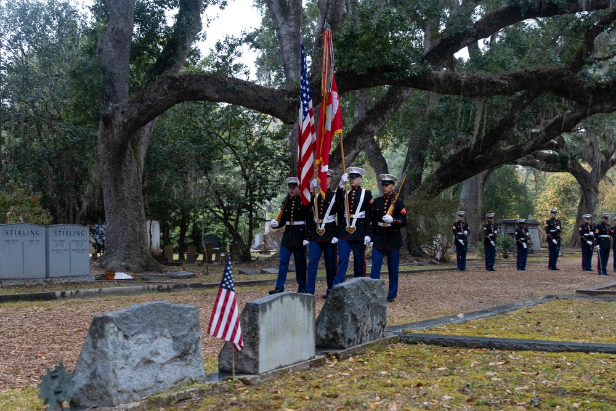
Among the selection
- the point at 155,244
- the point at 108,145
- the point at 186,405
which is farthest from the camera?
the point at 155,244

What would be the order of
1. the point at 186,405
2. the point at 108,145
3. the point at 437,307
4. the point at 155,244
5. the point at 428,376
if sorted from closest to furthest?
1. the point at 186,405
2. the point at 428,376
3. the point at 437,307
4. the point at 108,145
5. the point at 155,244

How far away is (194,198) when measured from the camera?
22.0 meters

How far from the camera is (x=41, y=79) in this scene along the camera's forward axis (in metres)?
19.9

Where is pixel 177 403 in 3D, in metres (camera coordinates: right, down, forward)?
(-0.84, 1.27, 4.23)

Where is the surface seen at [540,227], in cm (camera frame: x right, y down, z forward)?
(1803, 167, 5106)

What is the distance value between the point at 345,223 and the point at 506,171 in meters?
35.1

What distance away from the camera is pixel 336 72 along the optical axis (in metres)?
14.8

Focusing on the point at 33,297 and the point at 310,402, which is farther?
the point at 33,297

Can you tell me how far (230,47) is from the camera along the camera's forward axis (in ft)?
64.4

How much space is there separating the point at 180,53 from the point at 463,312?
1093cm

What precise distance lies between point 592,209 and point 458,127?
1807 centimetres

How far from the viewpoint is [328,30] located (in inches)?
399

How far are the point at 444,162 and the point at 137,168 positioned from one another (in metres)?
11.8

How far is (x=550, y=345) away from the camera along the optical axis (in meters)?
6.09

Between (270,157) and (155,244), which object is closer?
(270,157)

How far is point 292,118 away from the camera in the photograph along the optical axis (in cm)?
1457

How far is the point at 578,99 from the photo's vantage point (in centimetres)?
1678

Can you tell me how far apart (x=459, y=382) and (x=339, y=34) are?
441 inches

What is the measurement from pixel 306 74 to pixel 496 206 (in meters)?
35.5

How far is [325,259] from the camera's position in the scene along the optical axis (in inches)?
417

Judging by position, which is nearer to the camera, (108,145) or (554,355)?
(554,355)

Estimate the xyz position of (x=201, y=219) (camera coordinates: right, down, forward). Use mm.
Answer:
(-4547, 606, 28188)
